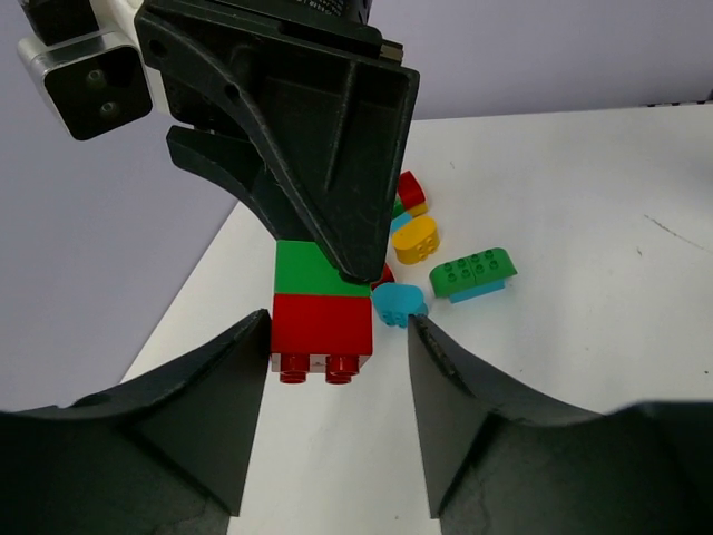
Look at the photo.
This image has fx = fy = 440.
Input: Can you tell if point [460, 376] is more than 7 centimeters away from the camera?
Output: Yes.
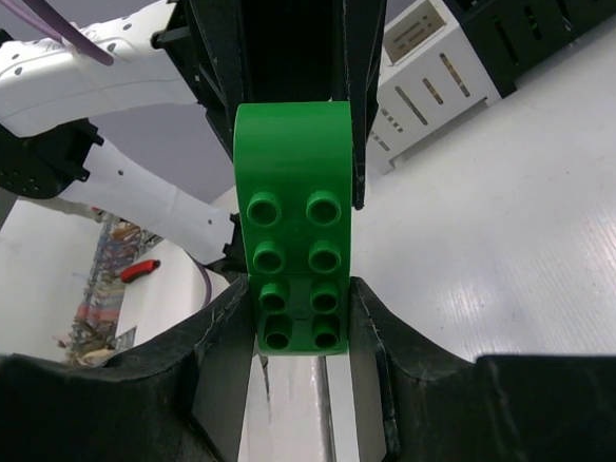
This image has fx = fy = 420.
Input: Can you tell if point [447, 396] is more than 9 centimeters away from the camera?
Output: No.
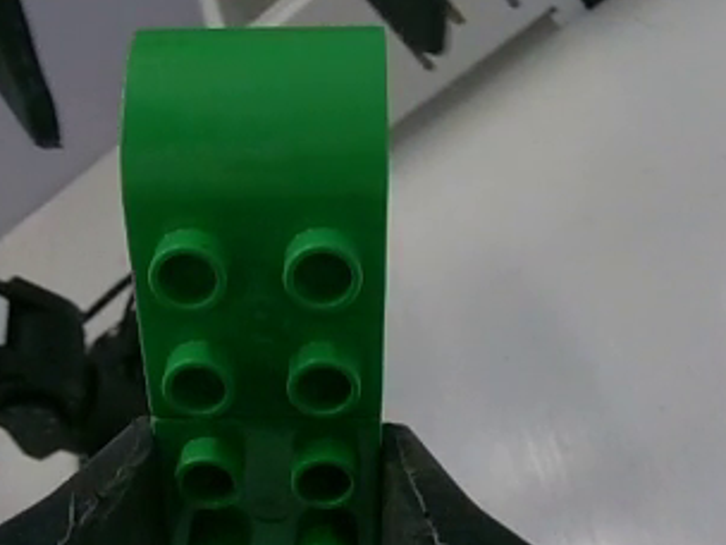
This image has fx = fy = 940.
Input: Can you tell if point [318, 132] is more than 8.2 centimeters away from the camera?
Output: Yes.
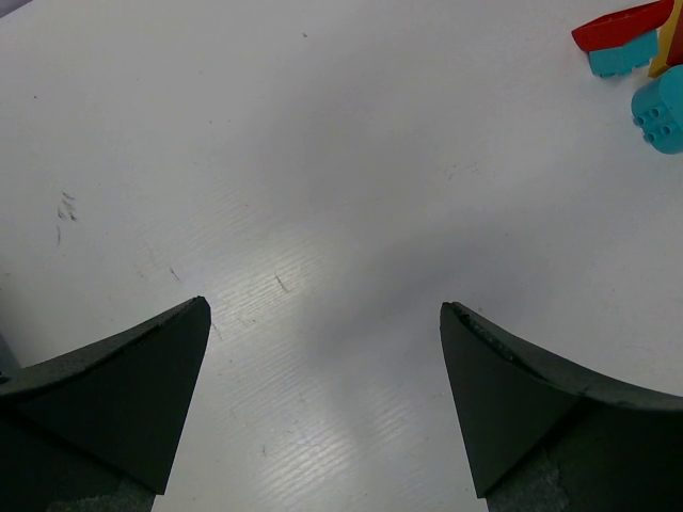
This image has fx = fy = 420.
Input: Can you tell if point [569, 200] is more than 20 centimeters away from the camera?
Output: Yes.
